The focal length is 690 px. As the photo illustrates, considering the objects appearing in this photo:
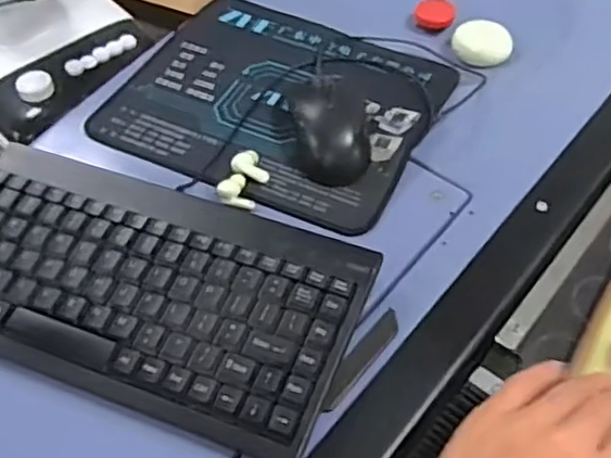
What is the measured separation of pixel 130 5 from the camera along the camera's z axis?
3.567 feet

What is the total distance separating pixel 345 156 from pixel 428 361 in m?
0.168

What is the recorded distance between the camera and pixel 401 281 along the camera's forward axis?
18.32 inches

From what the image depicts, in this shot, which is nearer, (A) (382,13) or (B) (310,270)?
(B) (310,270)

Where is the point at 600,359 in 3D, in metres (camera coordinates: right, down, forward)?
(0.175, 0.078, 0.407)

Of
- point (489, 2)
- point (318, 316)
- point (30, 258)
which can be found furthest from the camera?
point (489, 2)

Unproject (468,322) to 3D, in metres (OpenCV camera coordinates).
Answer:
(0.106, 0.061, 0.448)

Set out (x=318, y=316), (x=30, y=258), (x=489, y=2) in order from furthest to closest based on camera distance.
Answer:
(x=489, y=2), (x=30, y=258), (x=318, y=316)

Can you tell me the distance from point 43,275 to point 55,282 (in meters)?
0.011

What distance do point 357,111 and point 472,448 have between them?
0.279 metres

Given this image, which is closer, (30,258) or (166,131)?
(30,258)

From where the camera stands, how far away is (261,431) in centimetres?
39.1

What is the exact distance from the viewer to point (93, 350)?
0.425 meters

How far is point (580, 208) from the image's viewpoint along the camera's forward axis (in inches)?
19.50

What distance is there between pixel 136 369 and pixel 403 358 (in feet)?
0.532

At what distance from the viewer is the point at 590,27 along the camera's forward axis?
629 mm

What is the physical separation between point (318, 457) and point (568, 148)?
0.305 meters

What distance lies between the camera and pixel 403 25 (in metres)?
0.677

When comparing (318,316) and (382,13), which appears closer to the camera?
(318,316)

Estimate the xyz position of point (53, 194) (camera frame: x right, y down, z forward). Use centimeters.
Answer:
(-17.6, -2.4, 49.5)

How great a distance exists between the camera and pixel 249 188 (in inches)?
20.48

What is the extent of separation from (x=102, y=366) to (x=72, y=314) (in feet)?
0.143

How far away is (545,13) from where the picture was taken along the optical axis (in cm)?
64.9
